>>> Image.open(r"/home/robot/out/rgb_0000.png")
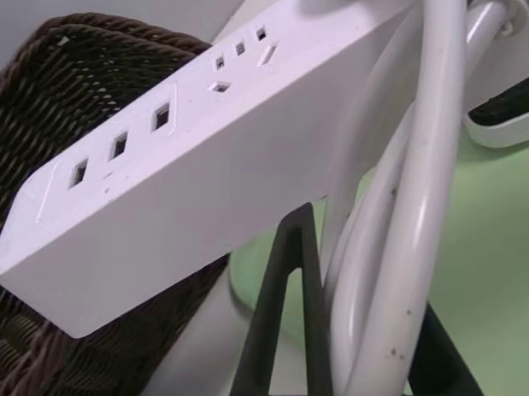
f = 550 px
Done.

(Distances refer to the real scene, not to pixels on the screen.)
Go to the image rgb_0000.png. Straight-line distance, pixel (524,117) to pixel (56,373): 24 centimeters.
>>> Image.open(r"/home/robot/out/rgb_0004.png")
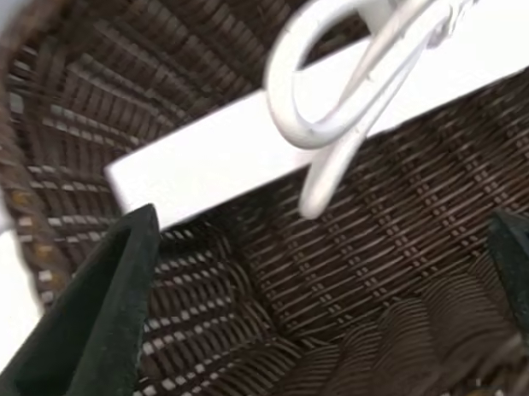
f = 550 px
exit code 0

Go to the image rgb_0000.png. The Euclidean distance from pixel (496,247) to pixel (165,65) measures 19 centimeters.
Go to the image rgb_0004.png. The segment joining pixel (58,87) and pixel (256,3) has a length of 9 centimeters.
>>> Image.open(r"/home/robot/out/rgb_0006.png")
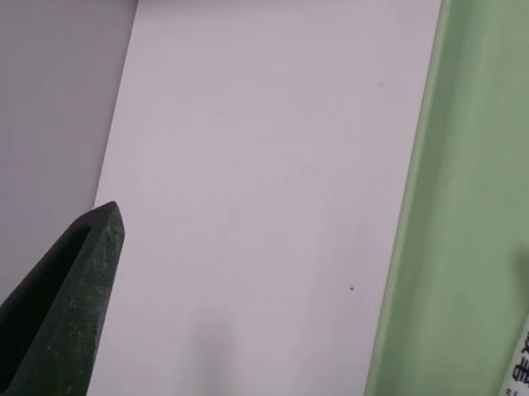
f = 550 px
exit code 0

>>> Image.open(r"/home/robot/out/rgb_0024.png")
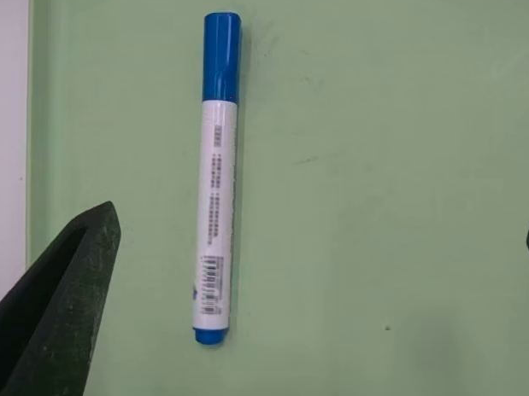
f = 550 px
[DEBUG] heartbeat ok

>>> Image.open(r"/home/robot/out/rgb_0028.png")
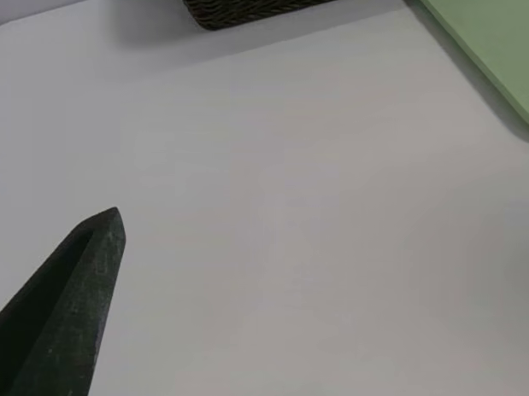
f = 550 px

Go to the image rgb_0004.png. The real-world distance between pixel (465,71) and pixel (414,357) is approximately 9 centimeters.
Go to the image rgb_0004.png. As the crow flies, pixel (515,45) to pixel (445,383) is 11 centimeters.
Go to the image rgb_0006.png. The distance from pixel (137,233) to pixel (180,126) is 5 centimeters.
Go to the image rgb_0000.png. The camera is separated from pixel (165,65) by 30 centimeters.
